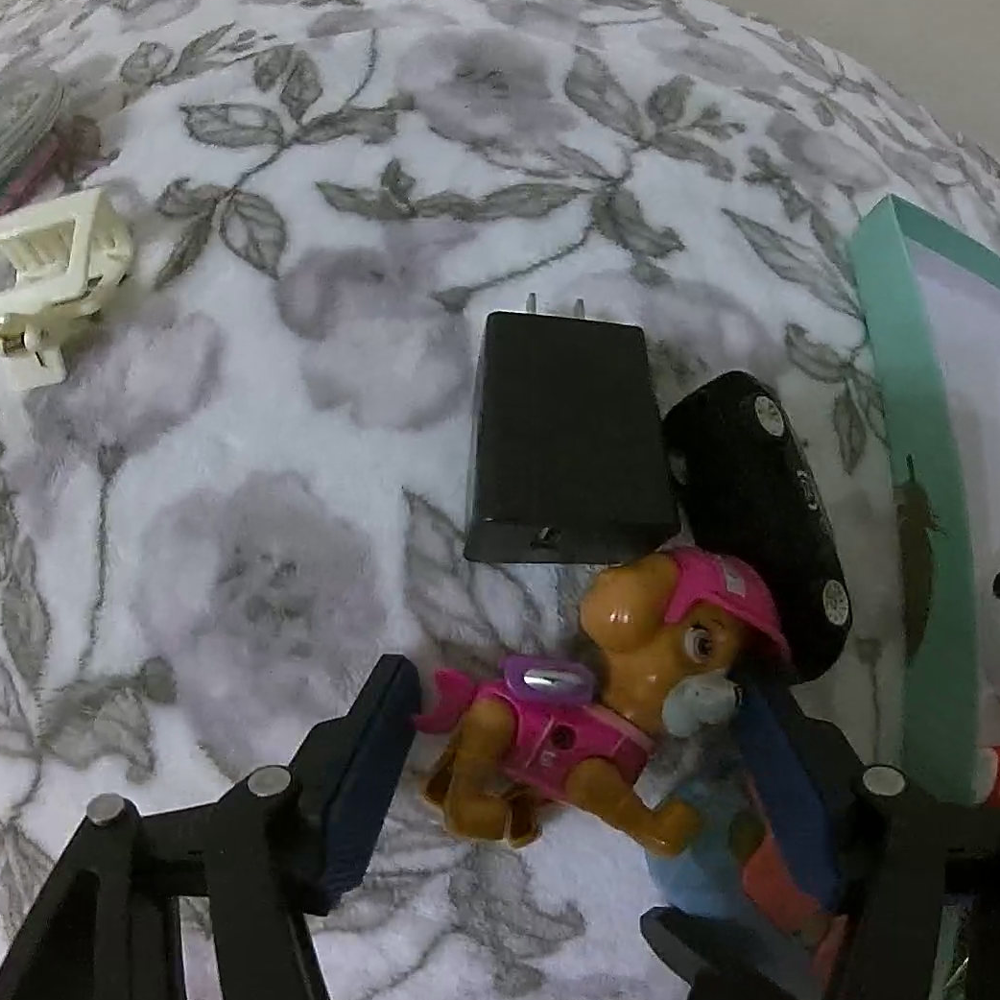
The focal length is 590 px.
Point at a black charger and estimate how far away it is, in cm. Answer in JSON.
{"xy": [563, 441], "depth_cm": 11.6}
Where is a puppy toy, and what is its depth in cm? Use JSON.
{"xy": [563, 739], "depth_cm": 10.5}
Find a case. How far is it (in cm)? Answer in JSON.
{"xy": [707, 873], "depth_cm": 10.1}
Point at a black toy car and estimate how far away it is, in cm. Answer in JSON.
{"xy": [765, 509], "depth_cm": 12.3}
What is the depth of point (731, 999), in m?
0.080
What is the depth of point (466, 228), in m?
0.157
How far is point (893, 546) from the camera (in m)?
0.165
